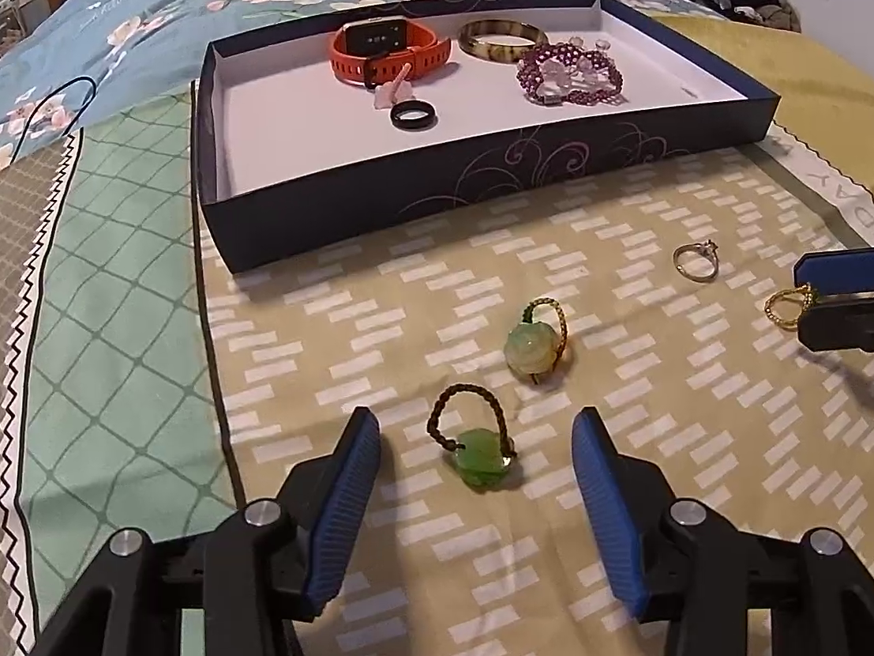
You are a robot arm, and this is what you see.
Which of the orange smartwatch at pixel <372, 43> or the green jade pendant at pixel <481, 464> would a ball rolled straight from the camera at constant speed hit first, if aimed at each in turn? The green jade pendant.
Would the orange smartwatch at pixel <372, 43> need a longer hook than the green jade pendant at pixel <481, 464> to pull it in to the camera? Yes.
Using top-left origin pixel coordinates, which of the orange smartwatch at pixel <372, 43> or the green jade pendant at pixel <481, 464> has the minimum vertical coordinate? The orange smartwatch.
If each object's y is its pixel distance from the top edge of the image, which is nearer zero, the orange smartwatch at pixel <372, 43> or the green jade pendant at pixel <481, 464>? The orange smartwatch.
